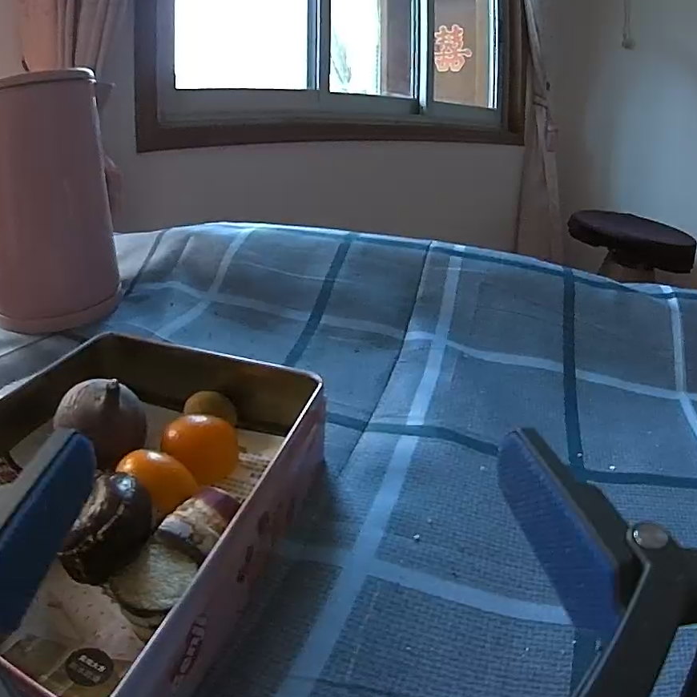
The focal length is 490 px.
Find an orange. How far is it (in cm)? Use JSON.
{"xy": [197, 439], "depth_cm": 22.8}
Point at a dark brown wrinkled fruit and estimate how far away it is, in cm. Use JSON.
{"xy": [113, 526], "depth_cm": 15.5}
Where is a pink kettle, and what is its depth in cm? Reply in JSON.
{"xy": [42, 251], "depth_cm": 38.8}
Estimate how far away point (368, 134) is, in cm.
157.1
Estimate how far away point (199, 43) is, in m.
1.23
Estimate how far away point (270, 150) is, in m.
1.37
